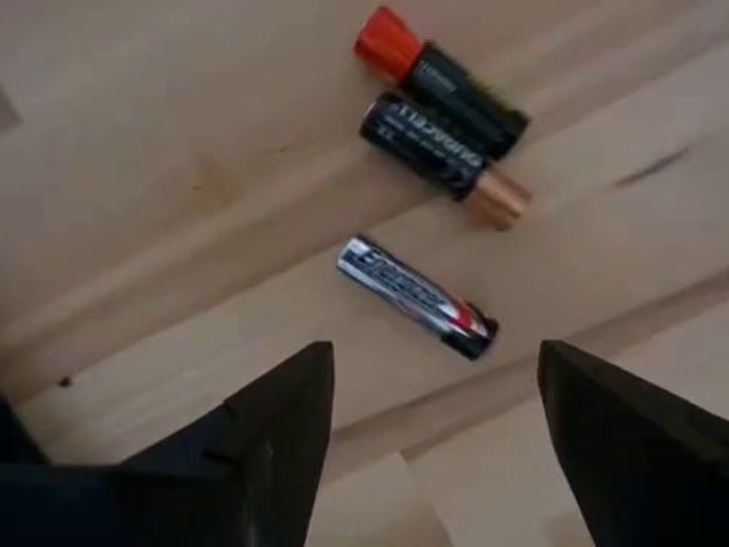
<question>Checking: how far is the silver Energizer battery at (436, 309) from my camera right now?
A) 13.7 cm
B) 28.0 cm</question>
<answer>A) 13.7 cm</answer>
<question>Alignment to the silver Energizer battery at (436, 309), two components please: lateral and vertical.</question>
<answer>0.3 cm to the right; 0.0 cm up.</answer>
